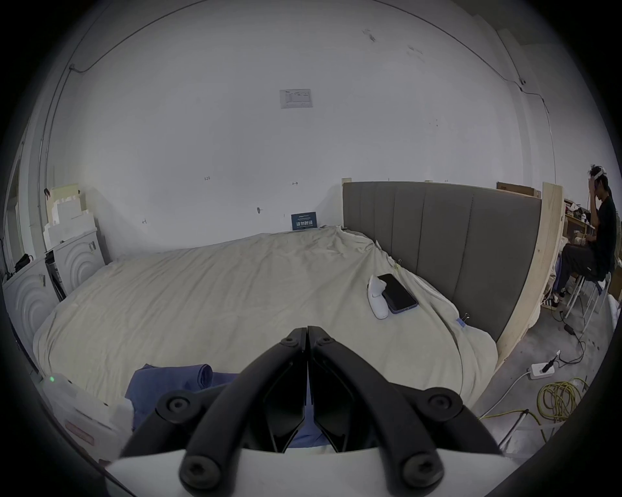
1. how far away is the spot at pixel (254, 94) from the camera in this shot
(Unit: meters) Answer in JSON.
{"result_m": 0.940}
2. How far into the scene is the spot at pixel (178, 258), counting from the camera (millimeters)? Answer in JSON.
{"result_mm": 924}
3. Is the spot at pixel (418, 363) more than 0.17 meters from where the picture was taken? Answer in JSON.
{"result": true}
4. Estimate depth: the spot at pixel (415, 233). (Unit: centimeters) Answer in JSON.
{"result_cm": 50.4}
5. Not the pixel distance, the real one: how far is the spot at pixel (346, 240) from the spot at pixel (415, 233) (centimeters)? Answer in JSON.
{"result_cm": 42.2}
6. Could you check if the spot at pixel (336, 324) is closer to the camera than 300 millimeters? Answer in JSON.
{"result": false}
